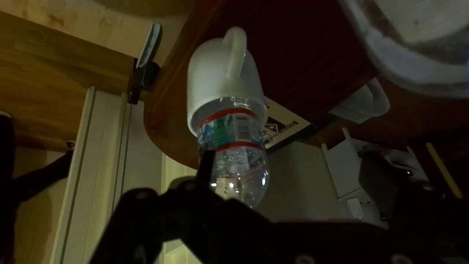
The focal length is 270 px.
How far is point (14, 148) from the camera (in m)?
2.086
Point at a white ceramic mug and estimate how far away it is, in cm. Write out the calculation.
Pixel: (222, 72)
Endpoints: (187, 85), (258, 75)
Span in the image = √((258 - 187)² + (85 - 75)²) = 72 px
Real span ≈ 7.5 cm
Depth = focal length × real span / span in the image = 270 × 7.5 / 72 = 28.1 cm
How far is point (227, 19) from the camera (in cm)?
29.0
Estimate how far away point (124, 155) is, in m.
1.678
